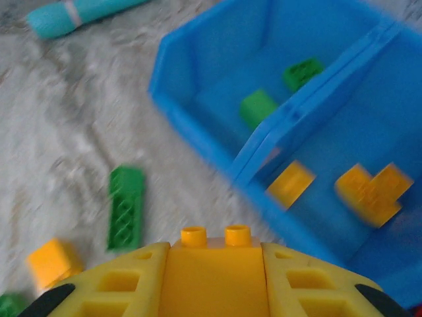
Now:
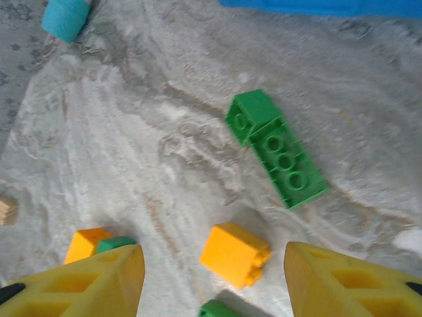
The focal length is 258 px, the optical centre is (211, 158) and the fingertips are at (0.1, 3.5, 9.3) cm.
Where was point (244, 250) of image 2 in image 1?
[63, 264]
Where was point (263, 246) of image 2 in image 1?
[79, 266]
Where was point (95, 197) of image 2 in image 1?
out of view
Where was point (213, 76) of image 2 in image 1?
[124, 139]
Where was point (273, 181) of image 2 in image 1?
[110, 228]
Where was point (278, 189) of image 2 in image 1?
[110, 234]
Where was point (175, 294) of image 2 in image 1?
out of view
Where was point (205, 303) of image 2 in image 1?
[10, 289]
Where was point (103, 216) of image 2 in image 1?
out of view
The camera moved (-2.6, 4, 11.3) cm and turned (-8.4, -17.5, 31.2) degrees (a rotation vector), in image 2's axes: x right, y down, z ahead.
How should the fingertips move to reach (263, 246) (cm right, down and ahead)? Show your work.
In image 1: (79, 266)
Lens distortion: small
Corrected for the turn = (79, 266) rotated by (8.4, 17.5, -31.2) degrees = (223, 246)
Disparity in x = 223 − 263 = -40 px
Pixels from centre = 223 − 211 = 12 px
Depth = (focal length × move right − pixels from centre × move ahead) / disparity = (258 × (-2.6) − 12 × 11.3) / (-40) = (-670.8 − 135.6) / (-40) = -806.4 / (-40) = 20.2 cm
Right of the camera = (x − centre x) × depth / focal length = (263 − 211) × 20.2 / 258 = 4.1 cm
Down from the camera = (y − centre y) × depth / focal length = (246 − 158) × 20.2 / 258 = 6.9 cm
Offset = (right, down, depth) − fingertips = (4.1, 6.9, 20.2) − (0.1, 3.5, 9.3) = (4.0, 3.4, 10.9) cm
If I closed now, would that point be between the fingertips? no
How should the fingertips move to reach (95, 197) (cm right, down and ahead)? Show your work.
In image 1: out of view, so can't triangulate
Estimated depth ≈ 30.4 cm
Right of the camera = (x − centre x) × depth / focal length = (95 − 211) × 30.4 / 258 = -13.7 cm
Down from the camera = (y − centre y) × depth / focal length = (197 − 158) × 30.4 / 258 = 4.6 cm
Offset = (right, down, depth) − fingertips = (-13.7, 4.6, 30.4) − (0.1, 3.5, 9.3) = (-13.8, 1.1, 21.1) cm
If I closed now, would that point be between the fingertips? no
